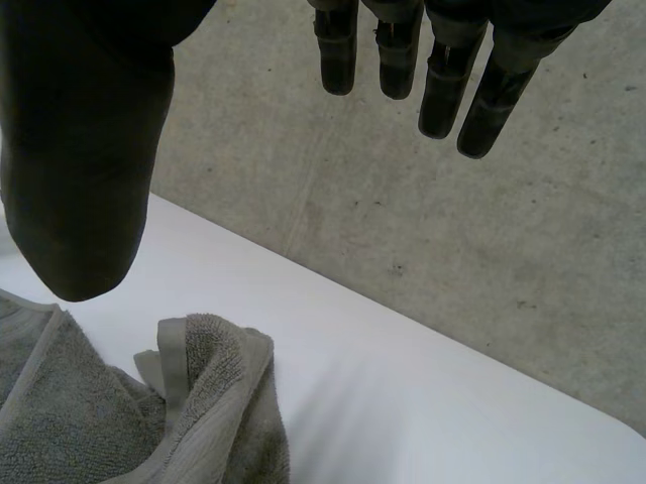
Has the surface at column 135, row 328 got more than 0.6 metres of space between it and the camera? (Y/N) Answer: N.
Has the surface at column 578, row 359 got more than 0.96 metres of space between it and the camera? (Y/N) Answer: N.
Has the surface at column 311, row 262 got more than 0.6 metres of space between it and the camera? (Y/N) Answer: Y.
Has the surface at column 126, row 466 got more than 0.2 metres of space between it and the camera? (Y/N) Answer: Y.
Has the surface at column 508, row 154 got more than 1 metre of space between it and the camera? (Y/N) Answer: N.
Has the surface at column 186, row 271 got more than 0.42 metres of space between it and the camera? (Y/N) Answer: Y.
